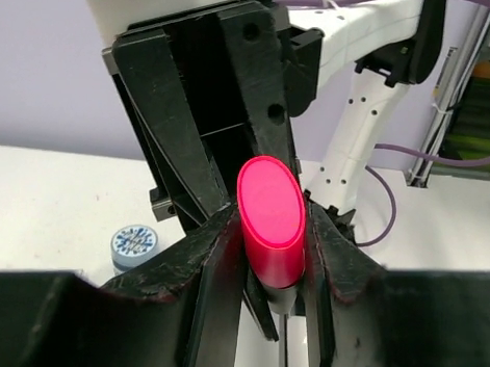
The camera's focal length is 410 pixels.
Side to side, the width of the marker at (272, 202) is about 17 millimetres.
